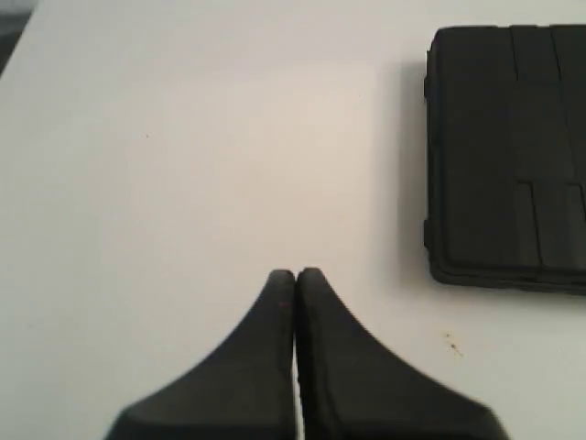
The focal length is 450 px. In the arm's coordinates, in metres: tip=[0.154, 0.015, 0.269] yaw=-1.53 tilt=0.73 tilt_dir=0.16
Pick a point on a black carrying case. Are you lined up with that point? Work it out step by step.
Black carrying case: pixel (505, 87)
Where the gripper would land if it went straight down: (328, 358)
Offset right in the picture ≈ 0.171 m
Offset up in the picture ≈ 0.235 m
Picture right, in the arm's axes = (cos(yaw), sin(yaw)) = (cos(-1.53), sin(-1.53)) = (0.041, -0.999)
Picture up, in the arm's axes = (-sin(yaw), cos(yaw)) = (0.999, 0.041)
Move = offset right × picture right + offset up × picture up = 0.171 × (0.041, -0.999) + 0.235 × (0.999, 0.041) = (0.242, -0.161) m
New position = tip + move = (0.154, 0.015) + (0.242, -0.161) = (0.396, -0.146) m
Distance to move = √(0.242² + (-0.161)²) = 0.291 m
Lined up (within 0.02 m)? 0.291 ≥ 0.02, so no
